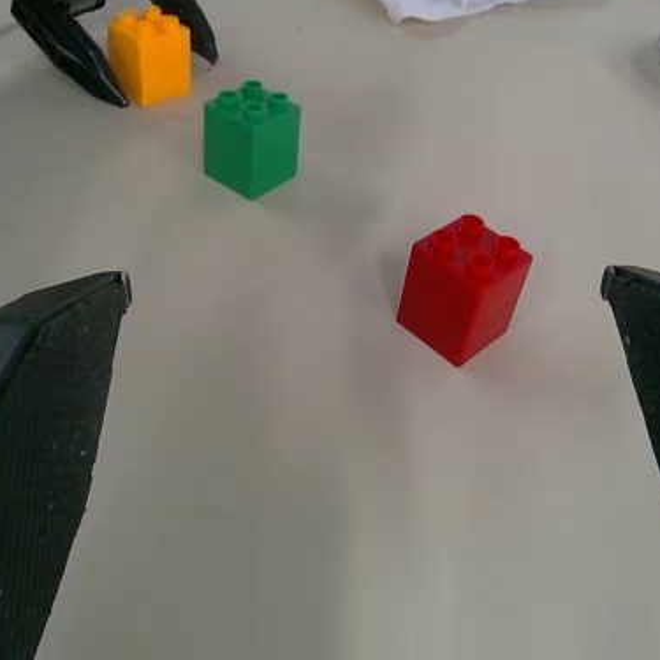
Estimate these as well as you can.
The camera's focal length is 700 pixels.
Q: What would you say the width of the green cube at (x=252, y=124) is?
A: about 0.042m
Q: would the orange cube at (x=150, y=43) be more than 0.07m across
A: no
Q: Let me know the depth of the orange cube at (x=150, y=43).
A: about 0.353m
